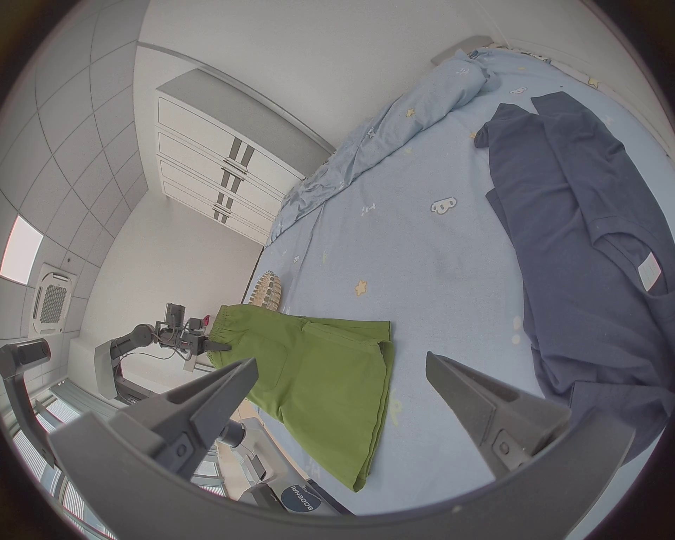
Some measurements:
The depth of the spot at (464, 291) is 22.1 cm.
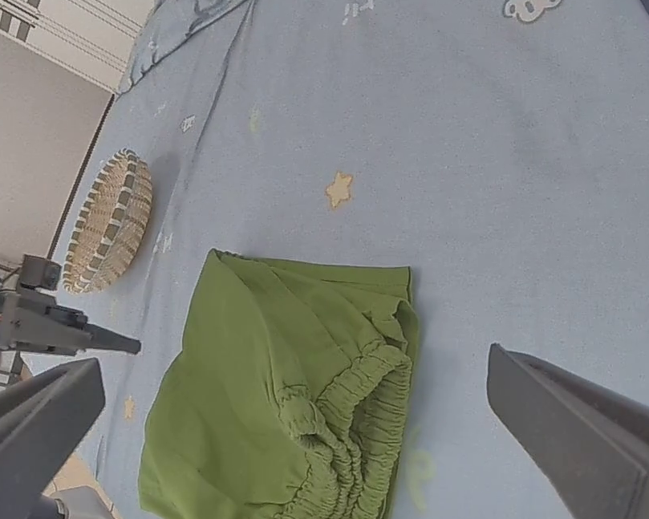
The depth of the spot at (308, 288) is 34.7 cm.
